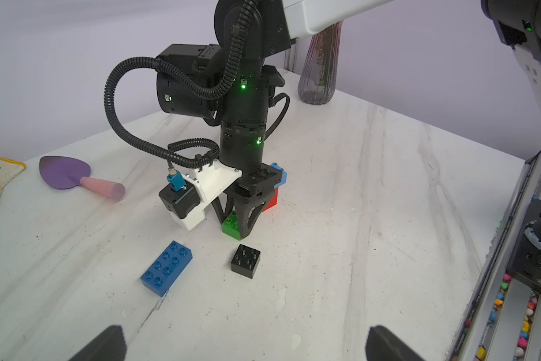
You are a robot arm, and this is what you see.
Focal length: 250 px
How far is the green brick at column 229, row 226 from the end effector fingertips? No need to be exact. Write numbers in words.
two hundred eighty-two millimetres
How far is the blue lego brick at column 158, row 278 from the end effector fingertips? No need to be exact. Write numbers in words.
two hundred fifty-four millimetres
